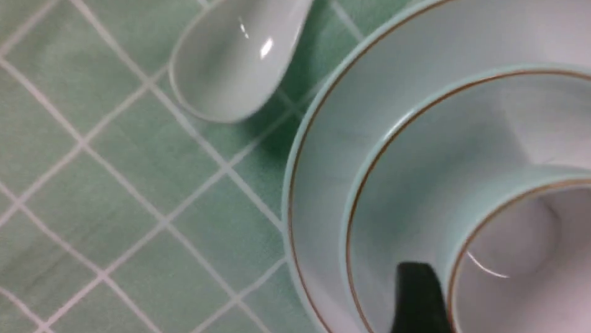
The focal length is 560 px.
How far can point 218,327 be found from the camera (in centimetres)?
26.9

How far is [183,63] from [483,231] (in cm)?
14.2

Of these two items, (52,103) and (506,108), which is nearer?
(506,108)

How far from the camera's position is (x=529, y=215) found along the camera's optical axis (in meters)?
0.235

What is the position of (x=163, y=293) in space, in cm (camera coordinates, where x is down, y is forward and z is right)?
(5.9, 26.7, -6.1)

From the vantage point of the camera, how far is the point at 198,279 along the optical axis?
0.867ft

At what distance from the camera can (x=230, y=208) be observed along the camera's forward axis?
0.255m

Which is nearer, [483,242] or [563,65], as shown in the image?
[563,65]

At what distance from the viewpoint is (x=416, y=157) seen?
22.0cm

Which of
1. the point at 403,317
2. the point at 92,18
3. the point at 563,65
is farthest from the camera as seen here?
the point at 92,18

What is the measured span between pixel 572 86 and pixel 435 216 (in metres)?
0.076

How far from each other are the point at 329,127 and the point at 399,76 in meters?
0.035

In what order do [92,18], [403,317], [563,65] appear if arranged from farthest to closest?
1. [92,18]
2. [563,65]
3. [403,317]

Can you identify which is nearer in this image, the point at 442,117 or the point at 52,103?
the point at 442,117

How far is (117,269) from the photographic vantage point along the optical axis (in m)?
0.266

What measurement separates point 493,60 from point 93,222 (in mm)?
187

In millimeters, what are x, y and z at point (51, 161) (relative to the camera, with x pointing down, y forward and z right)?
(-2, 256, -106)

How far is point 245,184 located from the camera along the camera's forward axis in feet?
0.826

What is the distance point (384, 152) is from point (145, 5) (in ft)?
0.377

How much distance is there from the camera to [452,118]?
0.721 ft

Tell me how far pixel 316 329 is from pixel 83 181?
0.406 ft

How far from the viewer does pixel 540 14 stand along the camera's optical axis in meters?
0.207

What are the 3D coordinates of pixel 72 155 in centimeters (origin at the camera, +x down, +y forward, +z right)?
(-0.5, 25.5, -9.7)
